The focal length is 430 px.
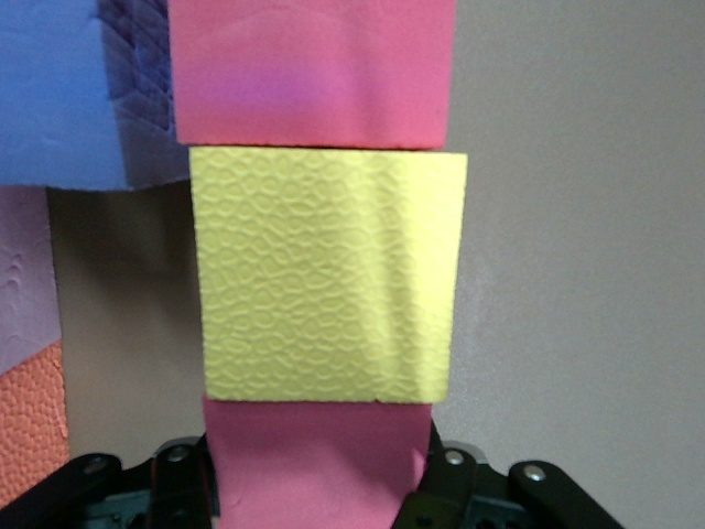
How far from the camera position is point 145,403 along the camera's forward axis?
0.564 ft

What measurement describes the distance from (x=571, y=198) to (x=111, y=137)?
0.480 ft

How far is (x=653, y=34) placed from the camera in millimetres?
143

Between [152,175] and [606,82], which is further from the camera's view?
[606,82]

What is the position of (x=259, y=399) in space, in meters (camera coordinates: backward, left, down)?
(-0.105, 0.024, 0.032)

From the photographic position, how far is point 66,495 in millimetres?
94

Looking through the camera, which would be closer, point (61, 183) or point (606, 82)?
point (61, 183)

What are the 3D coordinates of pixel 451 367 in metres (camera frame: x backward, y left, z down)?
(-0.171, -0.038, 0.039)

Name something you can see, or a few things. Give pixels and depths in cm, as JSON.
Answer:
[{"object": "pink block", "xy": [313, 475], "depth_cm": 11.2}]

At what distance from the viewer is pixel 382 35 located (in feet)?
0.280

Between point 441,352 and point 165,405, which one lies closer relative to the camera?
point 441,352

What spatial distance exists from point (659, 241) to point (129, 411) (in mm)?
218

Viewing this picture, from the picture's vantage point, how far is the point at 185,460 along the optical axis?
110 mm

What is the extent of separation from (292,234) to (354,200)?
15 millimetres

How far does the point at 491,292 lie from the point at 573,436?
0.076 metres

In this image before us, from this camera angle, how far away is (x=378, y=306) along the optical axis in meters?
0.099

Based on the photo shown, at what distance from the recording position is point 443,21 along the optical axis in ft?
0.281

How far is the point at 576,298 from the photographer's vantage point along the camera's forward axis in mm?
165
